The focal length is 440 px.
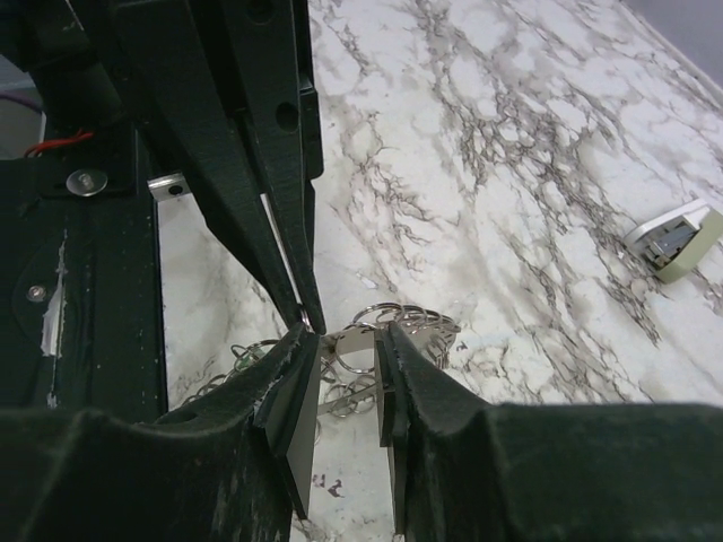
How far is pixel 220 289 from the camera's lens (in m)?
0.331

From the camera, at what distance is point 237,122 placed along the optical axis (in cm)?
15.0

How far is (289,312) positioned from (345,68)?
1.367 feet

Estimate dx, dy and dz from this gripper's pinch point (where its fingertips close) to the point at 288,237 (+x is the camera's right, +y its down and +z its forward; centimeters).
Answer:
(-2.1, -3.2, 0.9)

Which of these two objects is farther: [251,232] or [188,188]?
[188,188]

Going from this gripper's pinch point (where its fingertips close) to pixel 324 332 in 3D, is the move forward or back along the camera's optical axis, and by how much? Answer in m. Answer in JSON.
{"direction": "forward", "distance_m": 0.023}

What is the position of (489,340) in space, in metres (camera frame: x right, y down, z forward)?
(0.096, 0.051, 0.342)

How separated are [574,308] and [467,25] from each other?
0.430 meters

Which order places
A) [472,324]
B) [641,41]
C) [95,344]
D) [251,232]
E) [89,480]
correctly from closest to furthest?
1. [89,480]
2. [251,232]
3. [95,344]
4. [472,324]
5. [641,41]

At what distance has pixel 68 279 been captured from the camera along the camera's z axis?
31.4cm

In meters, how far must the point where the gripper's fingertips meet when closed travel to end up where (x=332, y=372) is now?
0.167

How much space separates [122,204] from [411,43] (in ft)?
1.293

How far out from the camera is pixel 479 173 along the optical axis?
0.440 metres

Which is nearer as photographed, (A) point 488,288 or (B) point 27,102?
(A) point 488,288

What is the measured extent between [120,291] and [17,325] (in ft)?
0.211

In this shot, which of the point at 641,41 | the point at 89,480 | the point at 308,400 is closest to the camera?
the point at 89,480

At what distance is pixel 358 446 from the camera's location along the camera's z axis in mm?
286

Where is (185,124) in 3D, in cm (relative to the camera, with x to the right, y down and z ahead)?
(-5.6, -4.7, 13.8)

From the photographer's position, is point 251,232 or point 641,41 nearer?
point 251,232

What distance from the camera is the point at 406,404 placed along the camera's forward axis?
0.283 feet

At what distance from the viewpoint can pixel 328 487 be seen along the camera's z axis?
0.271m

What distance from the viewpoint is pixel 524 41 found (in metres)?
0.594

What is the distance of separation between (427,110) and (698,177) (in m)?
0.316

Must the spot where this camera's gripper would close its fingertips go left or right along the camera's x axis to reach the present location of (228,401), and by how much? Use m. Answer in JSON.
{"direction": "left", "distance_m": 0.019}

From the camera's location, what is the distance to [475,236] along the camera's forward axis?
396 millimetres

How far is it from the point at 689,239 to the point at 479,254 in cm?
20.1

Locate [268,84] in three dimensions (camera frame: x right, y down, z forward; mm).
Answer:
(-31, -61, 142)
